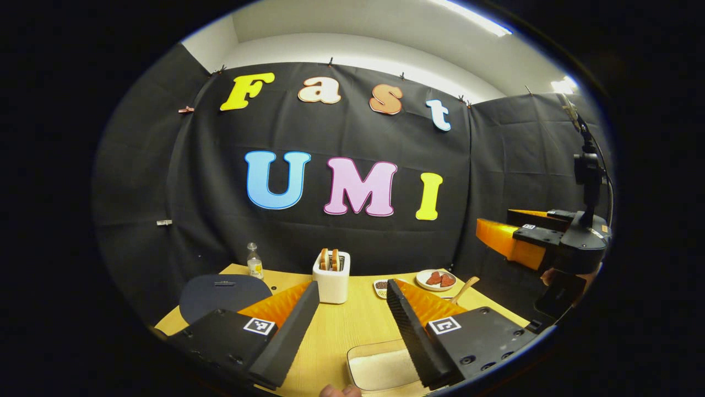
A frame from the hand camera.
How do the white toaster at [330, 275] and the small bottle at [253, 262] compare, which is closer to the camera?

the white toaster

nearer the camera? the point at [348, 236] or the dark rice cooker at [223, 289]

the dark rice cooker at [223, 289]

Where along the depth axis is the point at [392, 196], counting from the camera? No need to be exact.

roughly 901 millimeters

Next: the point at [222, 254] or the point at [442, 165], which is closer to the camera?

the point at [222, 254]

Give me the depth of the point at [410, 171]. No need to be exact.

roughly 915 millimeters

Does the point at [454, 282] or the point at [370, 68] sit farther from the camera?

the point at [370, 68]

